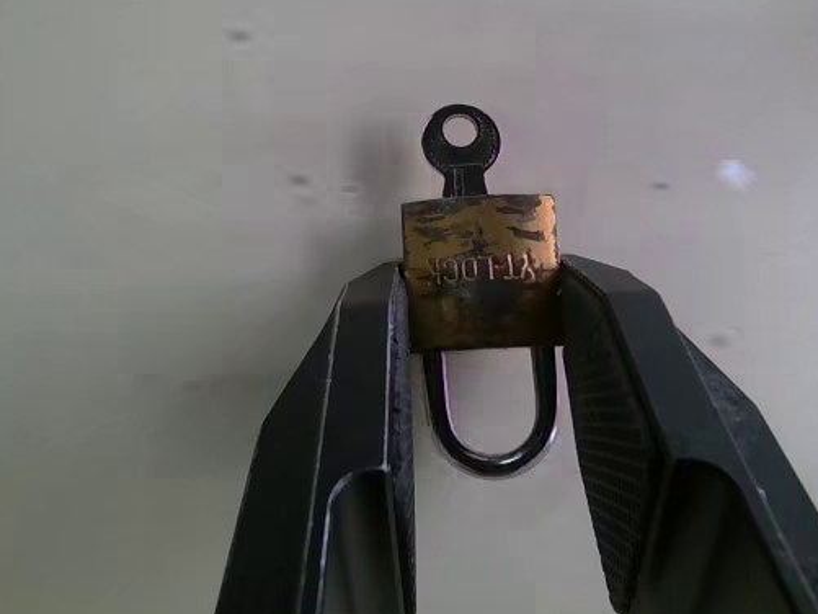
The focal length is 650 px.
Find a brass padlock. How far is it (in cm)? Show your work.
Position in the image: (480, 260)
Opposite edges: (475, 109), (484, 347)
Size in pixels = √((484 - 475)² + (347 - 109)²) = 238 px
Physical size ≈ 3.7 cm
Distance from the camera = focal length · physical size / size in pixels = 650 · 3.7 / 238 = 10.1 cm
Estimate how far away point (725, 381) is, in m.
0.067
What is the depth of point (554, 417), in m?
0.094
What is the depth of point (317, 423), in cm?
6.5
